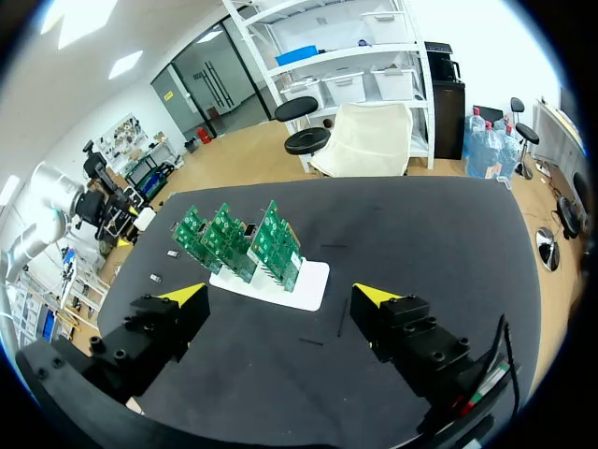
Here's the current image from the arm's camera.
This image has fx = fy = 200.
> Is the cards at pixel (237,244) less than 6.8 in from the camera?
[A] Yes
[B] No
B
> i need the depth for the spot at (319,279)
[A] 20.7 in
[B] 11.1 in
B
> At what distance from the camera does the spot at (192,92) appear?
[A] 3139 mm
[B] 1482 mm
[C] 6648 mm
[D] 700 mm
A
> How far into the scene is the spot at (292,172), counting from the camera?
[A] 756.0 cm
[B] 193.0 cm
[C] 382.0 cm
B
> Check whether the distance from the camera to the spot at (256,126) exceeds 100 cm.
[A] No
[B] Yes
B
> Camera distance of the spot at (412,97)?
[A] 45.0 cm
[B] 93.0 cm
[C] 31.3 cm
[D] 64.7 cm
B
